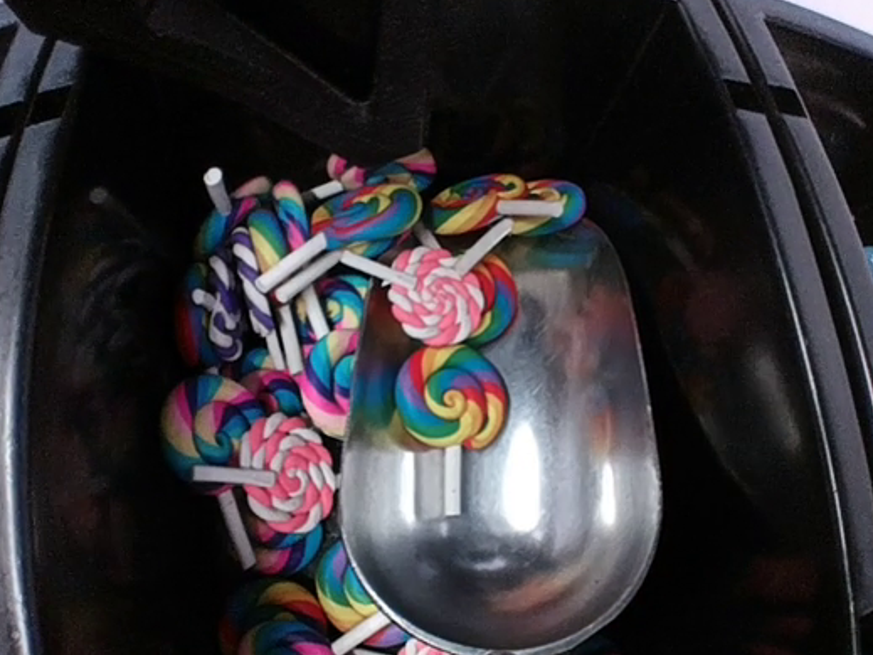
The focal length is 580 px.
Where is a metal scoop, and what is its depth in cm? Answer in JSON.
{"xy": [502, 583], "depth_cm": 10.5}
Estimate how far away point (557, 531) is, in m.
0.112
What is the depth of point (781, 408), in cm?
7.9
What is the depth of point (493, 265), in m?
0.133
